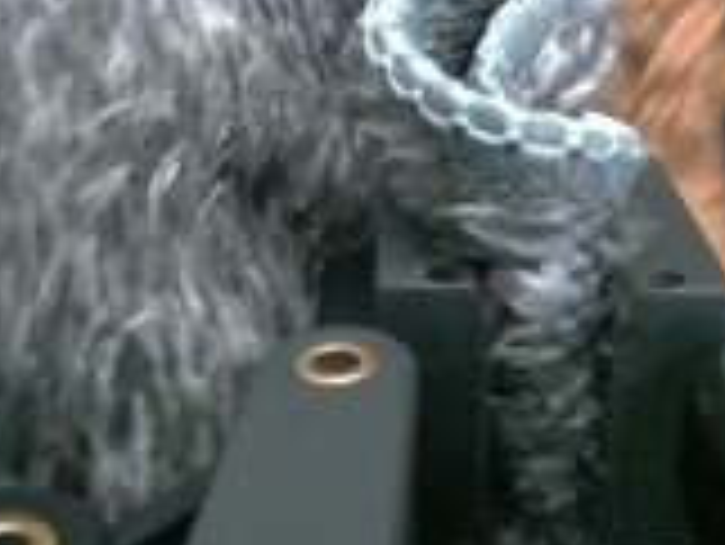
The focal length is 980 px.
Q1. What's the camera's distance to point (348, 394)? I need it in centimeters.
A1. Approximately 7.4 cm.

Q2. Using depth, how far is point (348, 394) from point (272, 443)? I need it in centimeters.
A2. Somewhere around 0.8 cm.

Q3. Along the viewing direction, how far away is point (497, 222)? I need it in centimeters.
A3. Somewhere near 9.0 cm.

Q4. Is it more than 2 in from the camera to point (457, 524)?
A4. yes

